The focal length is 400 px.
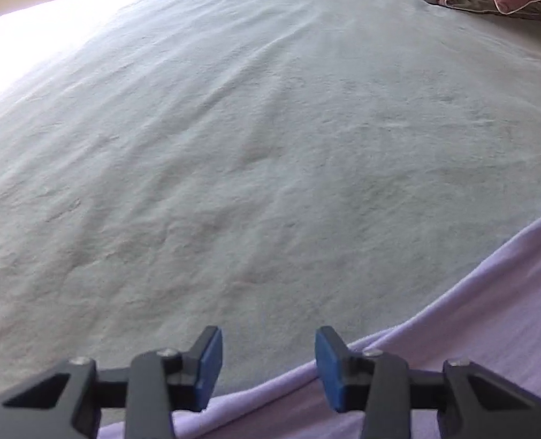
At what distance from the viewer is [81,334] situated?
0.191 metres

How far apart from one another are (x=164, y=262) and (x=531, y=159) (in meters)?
0.319

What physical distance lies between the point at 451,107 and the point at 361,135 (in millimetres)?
127

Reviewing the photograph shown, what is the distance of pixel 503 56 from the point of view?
0.489m

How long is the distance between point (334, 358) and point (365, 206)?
16.5 centimetres

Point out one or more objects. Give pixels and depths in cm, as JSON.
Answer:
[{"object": "grey-blanketed bed", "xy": [217, 120], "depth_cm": 34.3}]

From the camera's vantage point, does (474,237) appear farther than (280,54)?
No

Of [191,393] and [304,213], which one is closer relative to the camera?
[191,393]

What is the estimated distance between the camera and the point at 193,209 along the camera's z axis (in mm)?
259

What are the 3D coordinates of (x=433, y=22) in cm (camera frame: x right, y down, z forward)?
(27.9, -34.4, 59.1)

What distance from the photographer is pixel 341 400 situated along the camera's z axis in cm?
9.6

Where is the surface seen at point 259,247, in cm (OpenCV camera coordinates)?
(-0.7, 1.7, 23.4)

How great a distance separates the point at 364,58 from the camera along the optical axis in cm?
45.4

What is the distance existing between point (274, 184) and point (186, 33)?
38.5 cm

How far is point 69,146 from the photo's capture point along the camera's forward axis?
32.3cm

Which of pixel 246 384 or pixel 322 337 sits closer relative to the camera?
pixel 322 337

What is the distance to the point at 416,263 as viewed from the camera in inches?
8.77

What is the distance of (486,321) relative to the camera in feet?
0.629
